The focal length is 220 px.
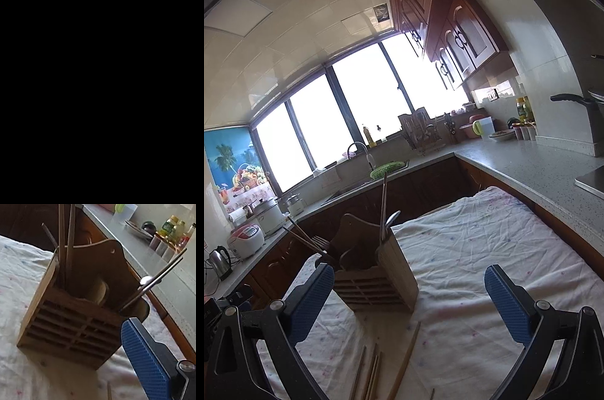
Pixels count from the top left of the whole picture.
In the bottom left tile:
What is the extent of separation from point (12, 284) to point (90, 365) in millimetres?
210

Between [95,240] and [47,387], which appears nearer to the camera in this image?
[47,387]

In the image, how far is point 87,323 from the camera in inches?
11.71

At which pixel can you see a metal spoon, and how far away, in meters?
(147, 281), 0.339 meters

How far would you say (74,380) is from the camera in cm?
32.1

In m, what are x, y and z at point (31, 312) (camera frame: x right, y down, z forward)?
(-0.091, 0.016, 0.300)

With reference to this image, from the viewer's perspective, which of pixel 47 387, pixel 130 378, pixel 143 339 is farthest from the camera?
pixel 130 378

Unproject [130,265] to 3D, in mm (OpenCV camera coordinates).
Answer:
(127, -135, 848)

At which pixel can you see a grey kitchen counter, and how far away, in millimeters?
(172, 290), 784 millimeters

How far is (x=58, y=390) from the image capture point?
0.291 metres

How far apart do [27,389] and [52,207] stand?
3.861 ft

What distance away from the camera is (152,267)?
87.9 centimetres

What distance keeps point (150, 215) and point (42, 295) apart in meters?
1.521

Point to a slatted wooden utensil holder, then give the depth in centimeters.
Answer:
[70,330], 30.2 centimeters

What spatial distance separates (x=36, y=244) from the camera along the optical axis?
1338mm

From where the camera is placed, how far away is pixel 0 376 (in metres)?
0.252

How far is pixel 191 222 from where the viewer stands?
4.092 ft

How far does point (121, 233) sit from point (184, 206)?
0.564 m

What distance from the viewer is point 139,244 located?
1.131 metres

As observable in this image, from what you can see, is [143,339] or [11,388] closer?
[143,339]
